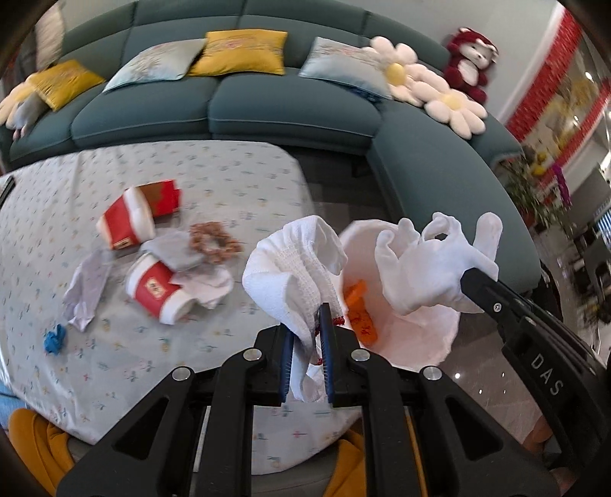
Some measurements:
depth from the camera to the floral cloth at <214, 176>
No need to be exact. The depth is 399 mm.
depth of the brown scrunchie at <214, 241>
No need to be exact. The depth is 306 mm.
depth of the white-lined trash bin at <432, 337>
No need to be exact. The depth is 347 mm.
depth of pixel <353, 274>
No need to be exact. The depth is 470 mm.
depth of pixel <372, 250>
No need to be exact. The depth is 436 mm.
